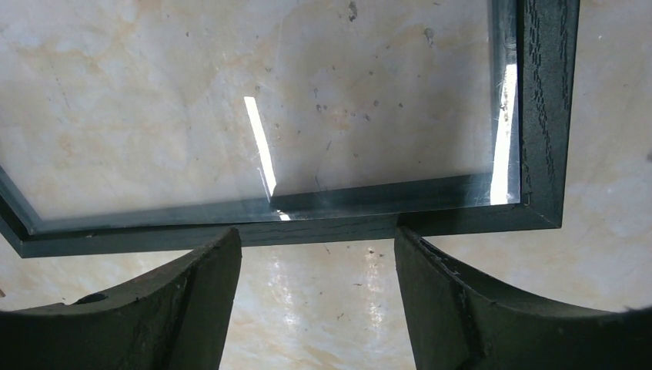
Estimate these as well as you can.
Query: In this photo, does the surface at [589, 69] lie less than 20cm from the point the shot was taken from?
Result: yes
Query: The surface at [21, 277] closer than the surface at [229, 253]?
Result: no
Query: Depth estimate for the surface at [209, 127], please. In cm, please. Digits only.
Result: 16.5
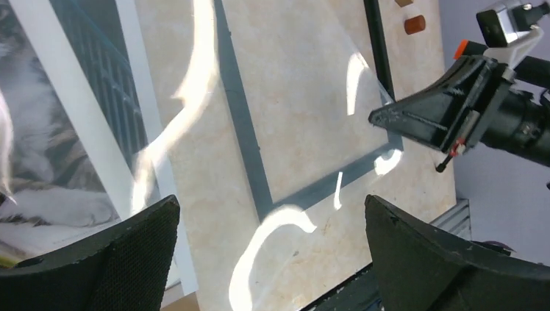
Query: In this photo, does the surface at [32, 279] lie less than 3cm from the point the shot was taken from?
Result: no
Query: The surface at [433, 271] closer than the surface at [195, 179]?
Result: yes
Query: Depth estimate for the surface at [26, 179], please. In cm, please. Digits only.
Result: 23.4
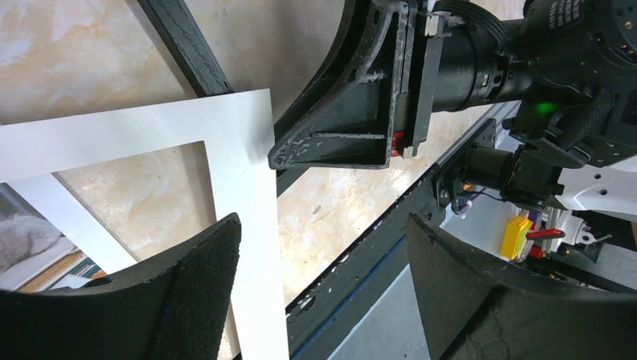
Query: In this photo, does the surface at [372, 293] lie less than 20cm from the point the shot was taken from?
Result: no
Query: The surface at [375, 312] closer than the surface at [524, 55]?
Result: no
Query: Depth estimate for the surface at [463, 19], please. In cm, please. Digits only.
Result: 20.0
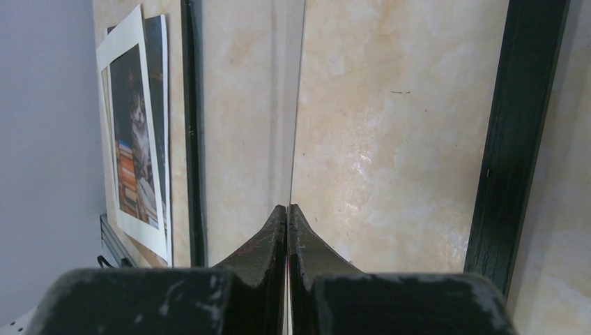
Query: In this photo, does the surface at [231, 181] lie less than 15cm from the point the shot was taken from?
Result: no
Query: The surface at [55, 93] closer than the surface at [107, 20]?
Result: no
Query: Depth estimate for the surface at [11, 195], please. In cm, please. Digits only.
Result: 68.4
